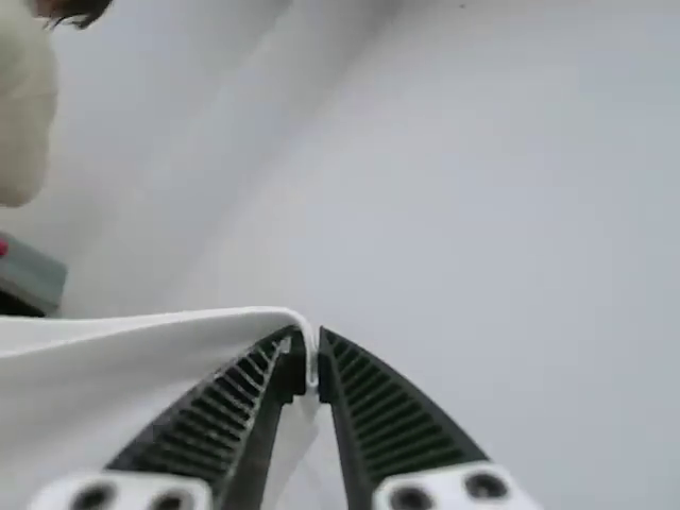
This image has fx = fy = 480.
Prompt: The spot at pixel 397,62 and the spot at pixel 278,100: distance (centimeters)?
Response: approx 26.8 centimeters

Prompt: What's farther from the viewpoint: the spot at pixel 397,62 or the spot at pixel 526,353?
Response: The spot at pixel 397,62, it's more distant.

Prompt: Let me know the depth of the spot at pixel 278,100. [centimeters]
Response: Somewhere near 99.6 centimeters.

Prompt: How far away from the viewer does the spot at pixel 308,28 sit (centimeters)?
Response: Approximately 101.1 centimeters.

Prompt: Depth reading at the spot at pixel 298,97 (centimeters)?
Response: Around 98.0 centimeters.

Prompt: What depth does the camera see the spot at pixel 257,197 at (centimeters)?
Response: About 90.5 centimeters.

